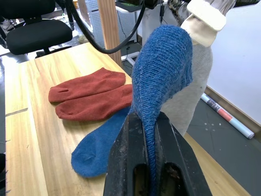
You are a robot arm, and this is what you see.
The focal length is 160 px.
Query: Which one is deeper in the image, the surface at [140, 90] or the surface at [78, 140]? Reply in plain English.
Result: That's the surface at [78, 140].
Query: Which one is deeper in the image, the surface at [49, 119] or the surface at [23, 153]? Reply in plain English.
Result: That's the surface at [49, 119].
Query: Which one is deeper in the image, the surface at [18, 91] or the surface at [120, 154]? Reply in plain English.
Result: That's the surface at [18, 91].
Query: Tell me how far into the scene the surface at [117, 74] sits, measured from the camera. Answer in m. Reply in plain English.
Result: It's roughly 0.430 metres from the lens.
Query: What's the as-the-crow-flies distance from the surface at [140, 90] to the surface at [78, 140] (m)? Reply in plain English.
Result: Around 0.259 metres.
